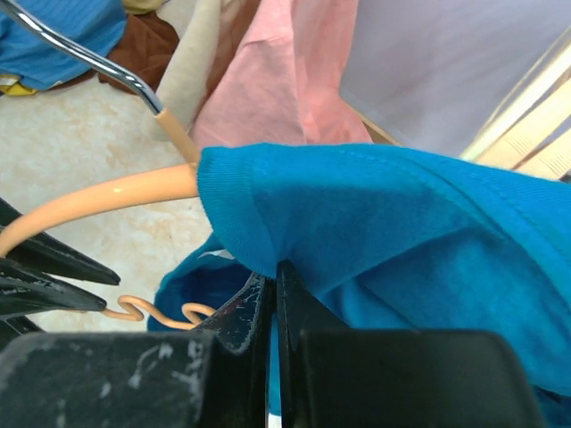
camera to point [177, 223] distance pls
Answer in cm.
59.2cm.
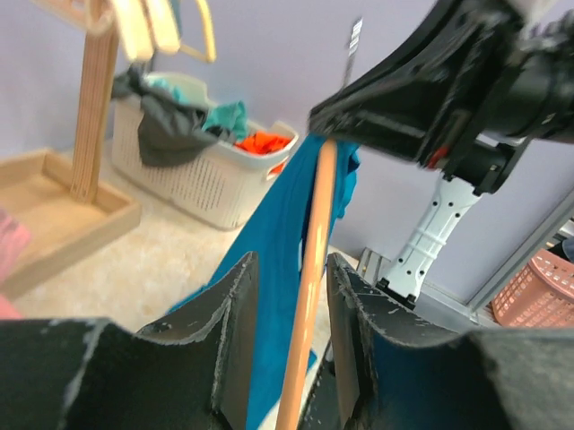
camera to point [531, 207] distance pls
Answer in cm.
74.0cm.
